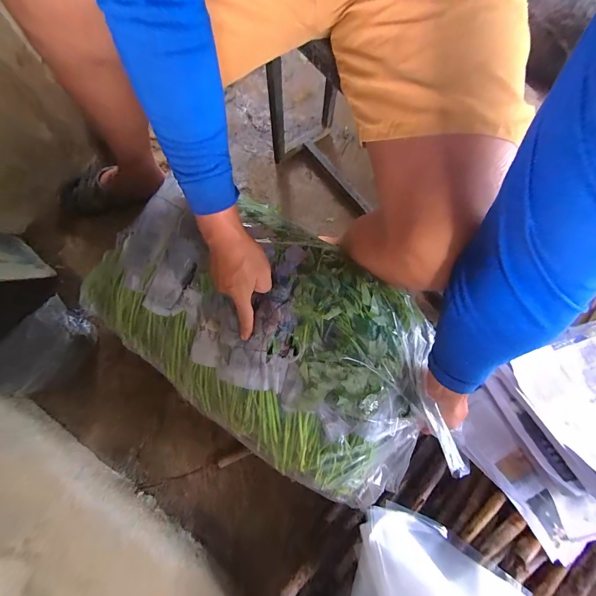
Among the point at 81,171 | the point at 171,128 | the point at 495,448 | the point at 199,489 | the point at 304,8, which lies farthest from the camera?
the point at 81,171

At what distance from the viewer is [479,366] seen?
0.35 m

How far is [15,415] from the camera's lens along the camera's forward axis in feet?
2.08

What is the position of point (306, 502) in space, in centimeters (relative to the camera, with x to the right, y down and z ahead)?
(1.7, 42.2, 61.8)

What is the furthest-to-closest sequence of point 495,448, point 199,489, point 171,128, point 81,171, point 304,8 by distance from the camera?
1. point 81,171
2. point 199,489
3. point 495,448
4. point 304,8
5. point 171,128

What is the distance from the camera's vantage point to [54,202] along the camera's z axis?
803mm

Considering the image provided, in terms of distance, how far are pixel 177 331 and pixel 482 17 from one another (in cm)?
57.5

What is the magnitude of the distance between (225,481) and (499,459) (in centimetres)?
56.5

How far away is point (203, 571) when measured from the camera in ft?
1.95

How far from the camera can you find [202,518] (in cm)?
64.9

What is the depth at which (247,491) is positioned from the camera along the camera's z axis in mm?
661

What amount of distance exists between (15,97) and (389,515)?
1.15 m

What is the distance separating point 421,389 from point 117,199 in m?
0.82

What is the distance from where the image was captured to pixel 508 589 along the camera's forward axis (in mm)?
472

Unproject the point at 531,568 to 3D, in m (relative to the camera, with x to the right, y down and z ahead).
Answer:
(0.383, 0.444, 0.491)

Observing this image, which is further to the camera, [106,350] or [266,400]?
[106,350]

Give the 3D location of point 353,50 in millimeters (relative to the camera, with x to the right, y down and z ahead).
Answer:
(66, -294, 355)

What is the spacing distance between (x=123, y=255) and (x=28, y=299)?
0.39m

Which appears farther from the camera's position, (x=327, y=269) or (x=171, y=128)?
(x=327, y=269)

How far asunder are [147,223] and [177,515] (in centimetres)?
62.0

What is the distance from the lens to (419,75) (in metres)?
0.30

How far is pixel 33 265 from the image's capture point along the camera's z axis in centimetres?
77.4

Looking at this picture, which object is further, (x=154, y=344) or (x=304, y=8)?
(x=154, y=344)
